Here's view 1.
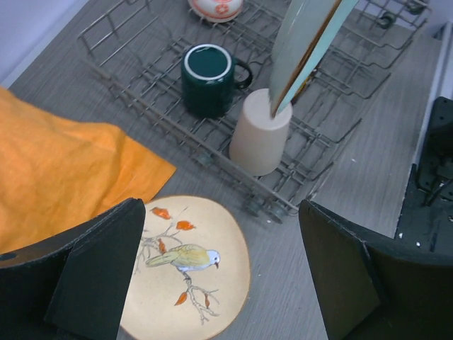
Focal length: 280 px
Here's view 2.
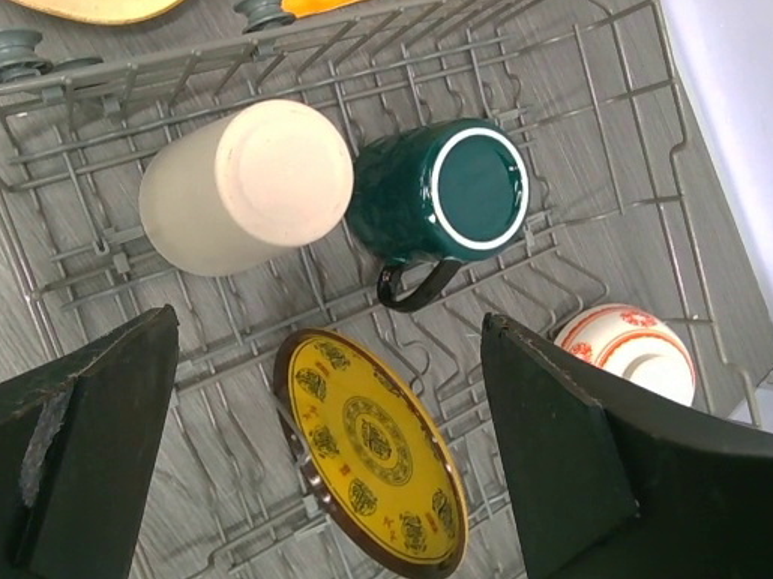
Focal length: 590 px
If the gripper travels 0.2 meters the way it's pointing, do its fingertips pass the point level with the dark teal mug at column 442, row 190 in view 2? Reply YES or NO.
YES
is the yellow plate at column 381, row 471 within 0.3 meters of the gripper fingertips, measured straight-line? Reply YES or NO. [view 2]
YES
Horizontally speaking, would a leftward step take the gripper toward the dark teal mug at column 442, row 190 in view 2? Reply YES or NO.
NO
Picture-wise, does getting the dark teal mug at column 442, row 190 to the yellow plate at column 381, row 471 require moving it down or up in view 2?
down
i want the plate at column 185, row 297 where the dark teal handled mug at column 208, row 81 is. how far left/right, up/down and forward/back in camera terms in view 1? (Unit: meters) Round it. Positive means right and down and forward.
[0.03, -0.31, 0.02]
